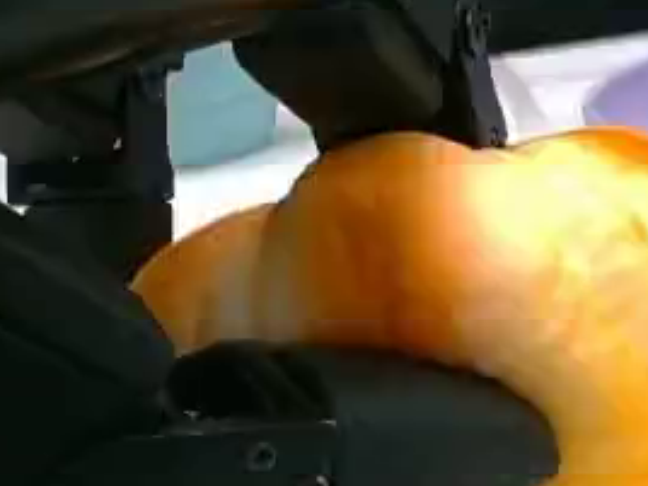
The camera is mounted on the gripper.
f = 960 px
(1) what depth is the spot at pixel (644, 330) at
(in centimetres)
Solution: 11.6 cm
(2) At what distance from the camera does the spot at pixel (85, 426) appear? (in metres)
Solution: 0.083 m
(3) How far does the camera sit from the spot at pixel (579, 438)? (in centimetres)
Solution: 11.5 cm
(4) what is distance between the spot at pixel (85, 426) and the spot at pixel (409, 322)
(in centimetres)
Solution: 4.1 cm
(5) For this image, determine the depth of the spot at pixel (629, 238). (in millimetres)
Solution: 119 mm
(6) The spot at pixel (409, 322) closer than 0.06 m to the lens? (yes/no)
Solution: No
